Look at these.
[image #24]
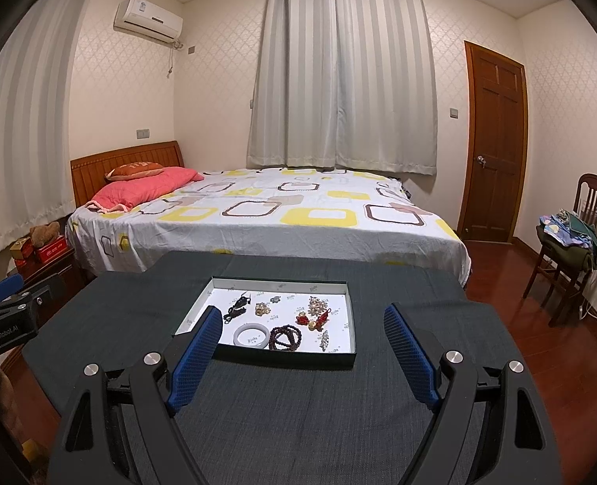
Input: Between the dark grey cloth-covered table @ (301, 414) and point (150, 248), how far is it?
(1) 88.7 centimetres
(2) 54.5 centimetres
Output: (1)
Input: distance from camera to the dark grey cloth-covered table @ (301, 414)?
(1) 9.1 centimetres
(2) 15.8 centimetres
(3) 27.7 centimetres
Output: (3)
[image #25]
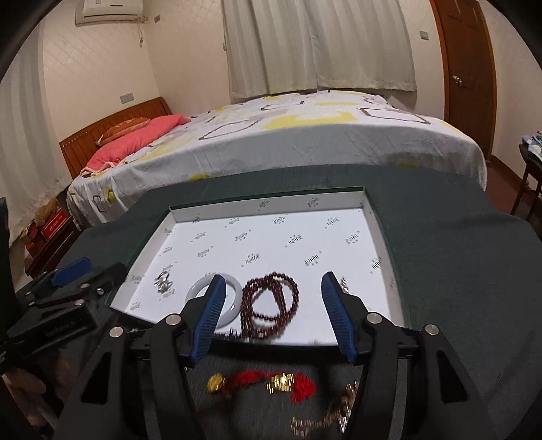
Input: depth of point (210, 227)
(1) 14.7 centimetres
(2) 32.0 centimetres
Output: (2)
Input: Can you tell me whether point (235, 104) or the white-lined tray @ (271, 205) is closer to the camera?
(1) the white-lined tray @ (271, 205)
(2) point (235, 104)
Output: (1)
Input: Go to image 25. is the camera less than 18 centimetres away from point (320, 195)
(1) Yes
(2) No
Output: (2)
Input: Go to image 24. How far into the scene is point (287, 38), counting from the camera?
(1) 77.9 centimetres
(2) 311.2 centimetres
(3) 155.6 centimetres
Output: (3)
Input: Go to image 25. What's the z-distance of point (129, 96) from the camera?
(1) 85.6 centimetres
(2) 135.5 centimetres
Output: (2)
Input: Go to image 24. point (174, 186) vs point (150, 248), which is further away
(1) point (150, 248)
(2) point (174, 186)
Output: (2)
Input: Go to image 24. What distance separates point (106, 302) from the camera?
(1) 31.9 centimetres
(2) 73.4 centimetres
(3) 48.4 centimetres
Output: (3)
